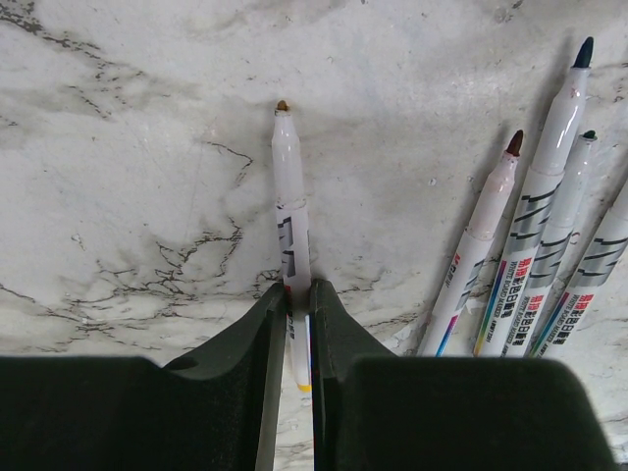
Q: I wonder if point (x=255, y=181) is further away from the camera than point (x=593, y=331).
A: nope
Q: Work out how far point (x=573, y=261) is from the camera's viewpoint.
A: around 0.147 m
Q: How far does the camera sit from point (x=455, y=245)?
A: around 0.140 m
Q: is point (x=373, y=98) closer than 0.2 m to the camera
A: yep
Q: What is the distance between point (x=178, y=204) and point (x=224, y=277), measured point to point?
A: around 0.034 m
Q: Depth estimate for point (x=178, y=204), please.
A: around 0.125 m
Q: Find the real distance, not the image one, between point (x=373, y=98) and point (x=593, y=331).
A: around 0.152 m
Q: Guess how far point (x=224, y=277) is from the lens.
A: around 0.145 m
